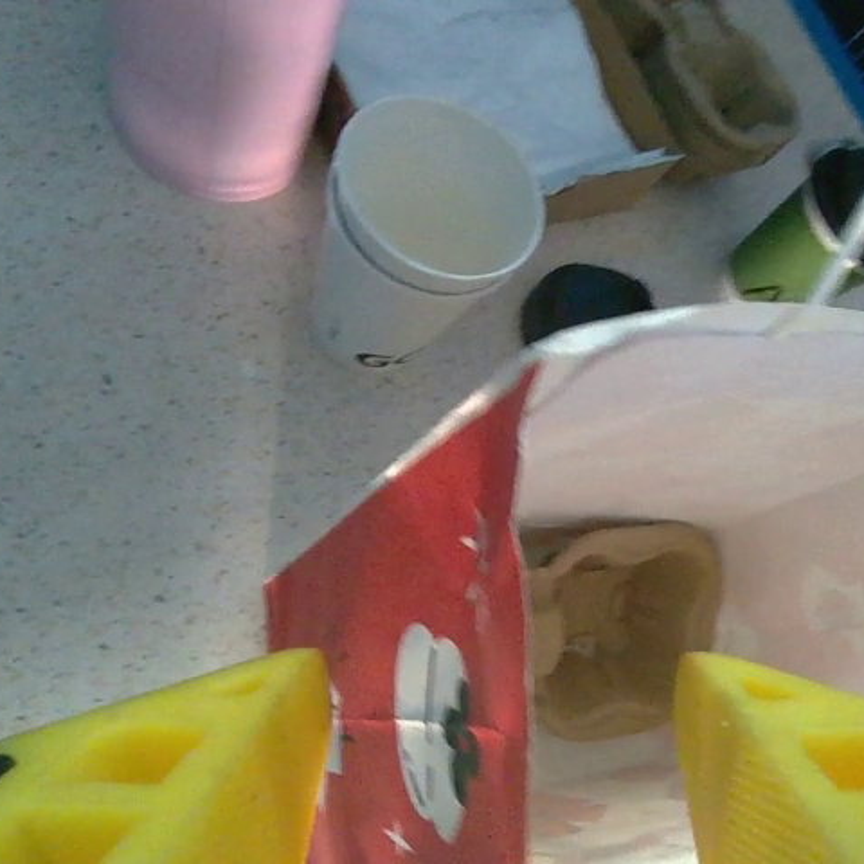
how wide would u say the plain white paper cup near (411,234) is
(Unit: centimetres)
8.7 centimetres.

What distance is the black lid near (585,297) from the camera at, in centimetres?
41.9 centimetres.

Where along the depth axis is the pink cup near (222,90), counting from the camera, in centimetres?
30.7 centimetres.

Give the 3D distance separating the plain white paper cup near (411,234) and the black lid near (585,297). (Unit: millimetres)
120 millimetres.

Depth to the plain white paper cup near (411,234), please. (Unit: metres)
0.350 metres.

